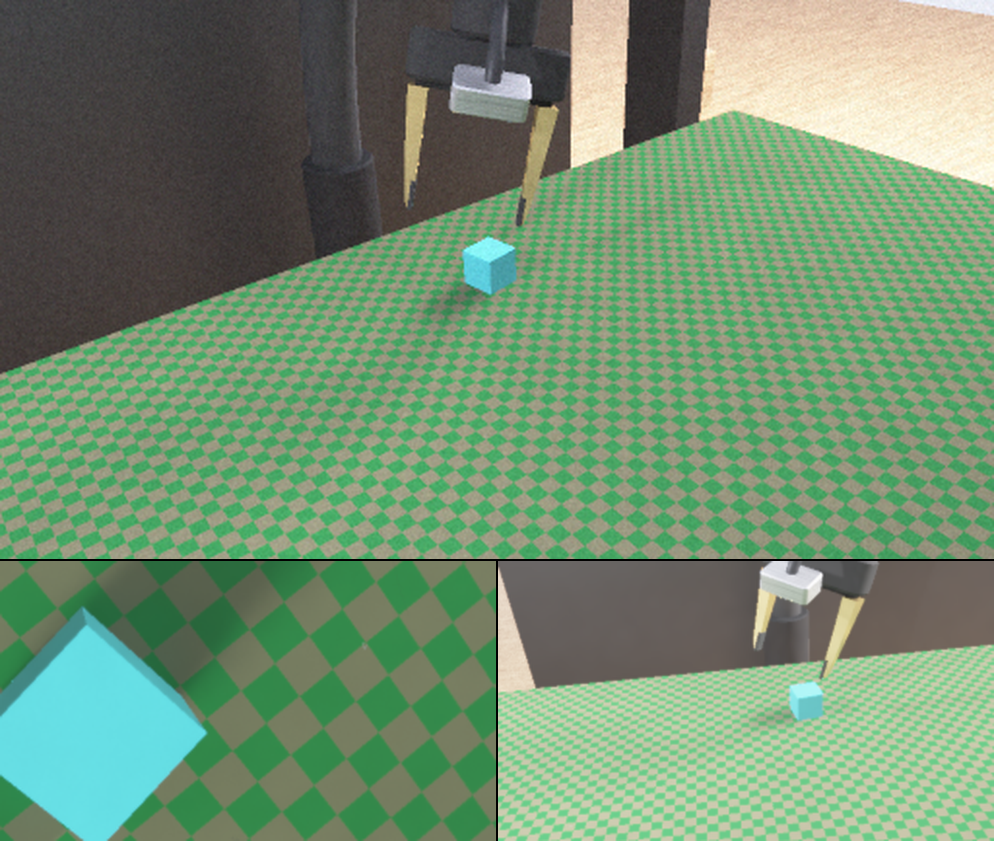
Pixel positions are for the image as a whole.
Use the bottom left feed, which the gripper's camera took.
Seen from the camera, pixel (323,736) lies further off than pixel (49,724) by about 0.055 m.
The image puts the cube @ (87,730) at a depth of 0.154 m.
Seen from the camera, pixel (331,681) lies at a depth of 0.203 m.
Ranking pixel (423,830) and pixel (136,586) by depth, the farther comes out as pixel (423,830).
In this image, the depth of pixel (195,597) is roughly 0.188 m.
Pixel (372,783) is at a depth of 0.214 m.
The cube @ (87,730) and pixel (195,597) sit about 0.052 m from each other.
